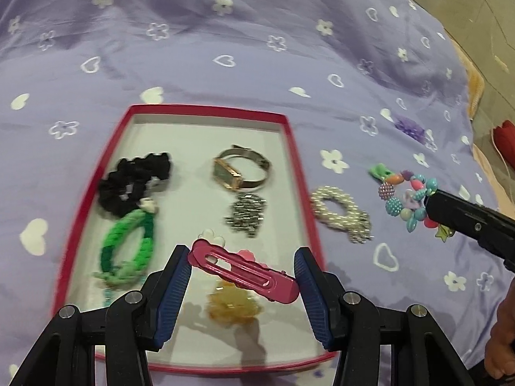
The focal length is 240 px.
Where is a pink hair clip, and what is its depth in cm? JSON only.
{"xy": [269, 283], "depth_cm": 11.0}
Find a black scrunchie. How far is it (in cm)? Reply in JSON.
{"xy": [120, 192], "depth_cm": 21.2}
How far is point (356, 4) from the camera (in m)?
0.403
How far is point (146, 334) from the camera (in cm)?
6.4
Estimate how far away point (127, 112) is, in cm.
27.2
